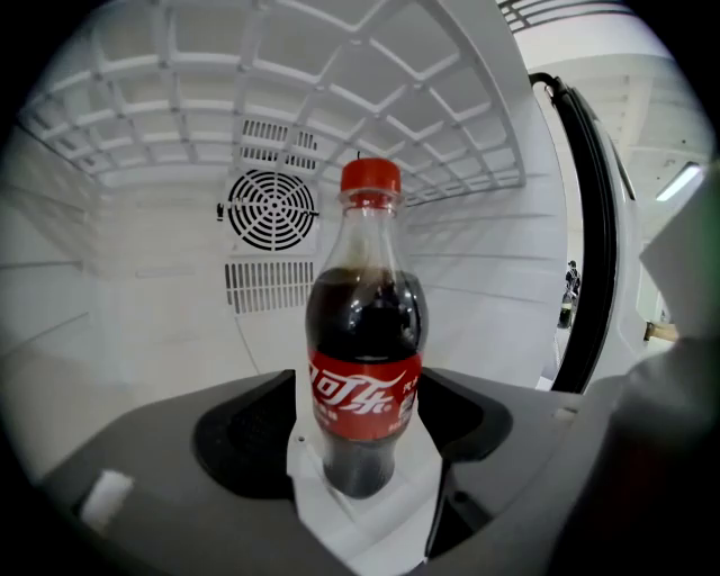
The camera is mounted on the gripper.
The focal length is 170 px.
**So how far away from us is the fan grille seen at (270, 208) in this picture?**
131 mm

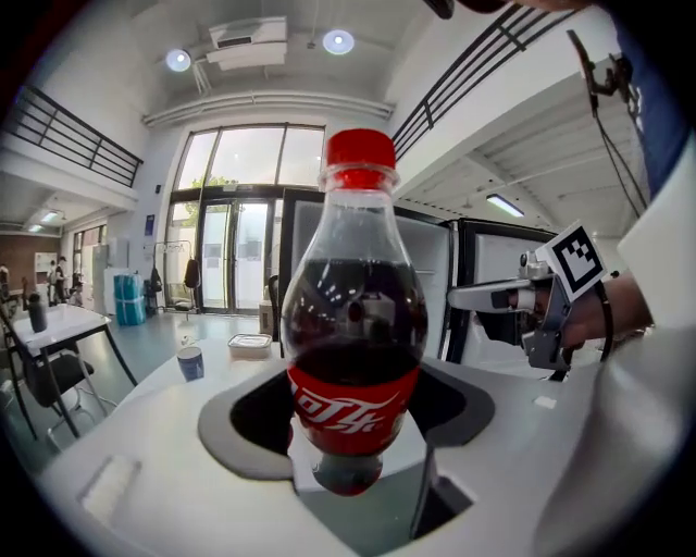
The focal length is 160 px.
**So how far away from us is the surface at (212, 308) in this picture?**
2951 mm

